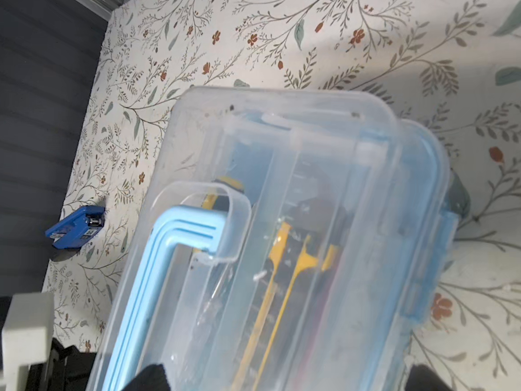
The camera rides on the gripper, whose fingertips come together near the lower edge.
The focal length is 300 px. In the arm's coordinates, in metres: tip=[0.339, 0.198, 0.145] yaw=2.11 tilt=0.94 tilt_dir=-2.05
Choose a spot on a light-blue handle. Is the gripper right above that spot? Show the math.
Light-blue handle: at (171, 247)
Going straight down, the gripper lands at: (400, 341)
Gap right in the picture ≈ -0.076 m
Gap up in the picture ≈ 0.049 m
Picture right, in the arm's axes = (cos(yaw), sin(yaw)) = (cos(2.11), sin(2.11)) = (-0.513, 0.858)
Picture up, in the arm's axes = (-sin(yaw), cos(yaw)) = (-0.858, -0.513)
Move = gap right × picture right + gap up × picture up = -0.076 × (-0.513, 0.858) + 0.049 × (-0.858, -0.513) = (-0.003, -0.090) m
Target = tip + move = (0.339, 0.198) + (-0.003, -0.090) = (0.336, 0.108) m
Length of the move = √((-0.003)² + (-0.090)²) = 0.090 m
Lined up (within 0.02 m)? 0.090 ≥ 0.02, so no
